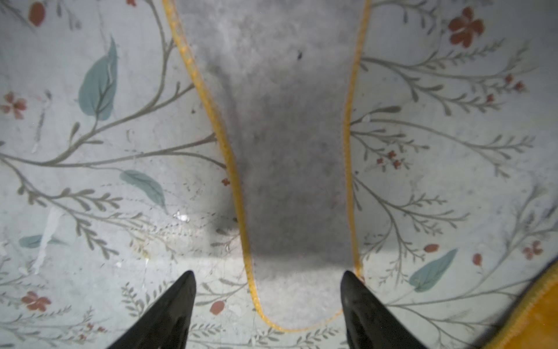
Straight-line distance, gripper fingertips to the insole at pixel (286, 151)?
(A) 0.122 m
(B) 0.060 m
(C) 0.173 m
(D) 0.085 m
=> (B) 0.060 m
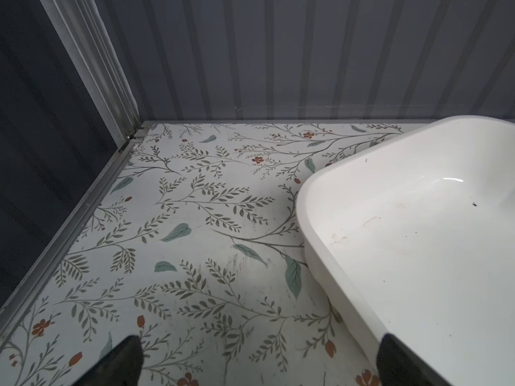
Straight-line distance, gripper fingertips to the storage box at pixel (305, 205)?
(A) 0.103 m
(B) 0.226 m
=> (A) 0.103 m
